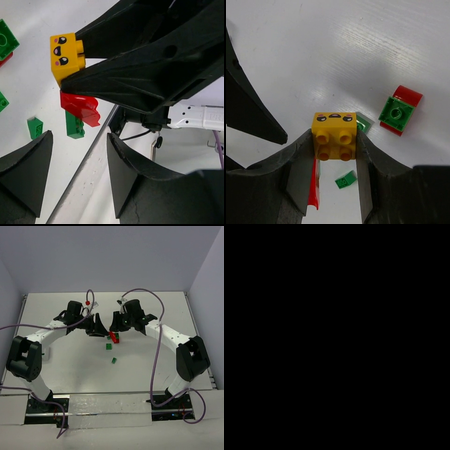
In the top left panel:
the white arm link at (204, 116) distance from viewpoint: 42.6 centimeters
the white arm link at (204, 116) left-right relation to gripper: Right
range to the yellow brick at (67, 55) from gripper tips: 6.2 centimeters
